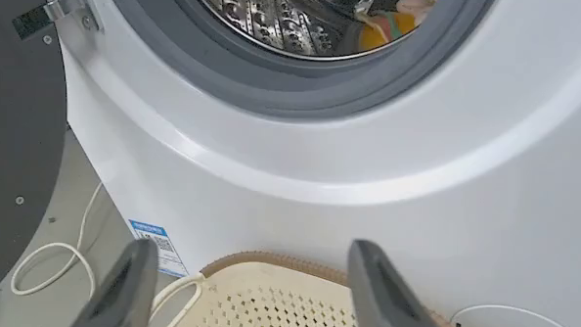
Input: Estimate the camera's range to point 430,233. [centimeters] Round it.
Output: ~42 centimeters
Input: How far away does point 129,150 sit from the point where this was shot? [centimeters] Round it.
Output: ~55 centimeters
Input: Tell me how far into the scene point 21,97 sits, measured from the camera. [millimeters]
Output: ~421 millimeters
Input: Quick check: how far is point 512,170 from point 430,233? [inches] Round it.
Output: ~4 inches
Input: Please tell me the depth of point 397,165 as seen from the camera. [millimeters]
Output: ~413 millimeters
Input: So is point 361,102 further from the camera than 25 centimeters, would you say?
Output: yes
